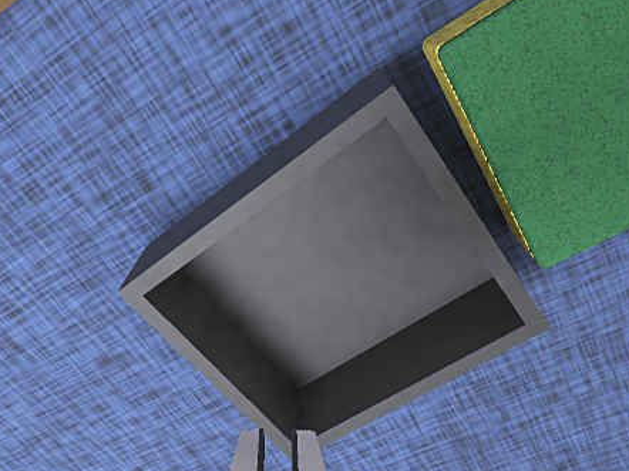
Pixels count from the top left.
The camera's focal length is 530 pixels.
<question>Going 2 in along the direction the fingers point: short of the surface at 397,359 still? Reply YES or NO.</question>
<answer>YES</answer>
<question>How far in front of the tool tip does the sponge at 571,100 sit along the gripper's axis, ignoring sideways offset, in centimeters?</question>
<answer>Projected onto the approach axis, the distance from the fingertips to the sponge at 571,100 comes to 8.0 cm.</answer>
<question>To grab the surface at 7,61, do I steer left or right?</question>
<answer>The surface at 7,61 lies to the gripper's left.</answer>
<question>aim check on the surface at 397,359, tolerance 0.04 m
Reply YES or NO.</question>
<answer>NO</answer>
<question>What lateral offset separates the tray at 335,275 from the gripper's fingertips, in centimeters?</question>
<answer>Relative to the jaws, the side-to-side position of the tray at 335,275 is 2.7 cm right.</answer>
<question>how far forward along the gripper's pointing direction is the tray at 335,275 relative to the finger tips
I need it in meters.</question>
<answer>Ignoring sideways offset, the tray at 335,275 is ahead of the fingertips along the gripper's pointing direction by 0.120 m.</answer>
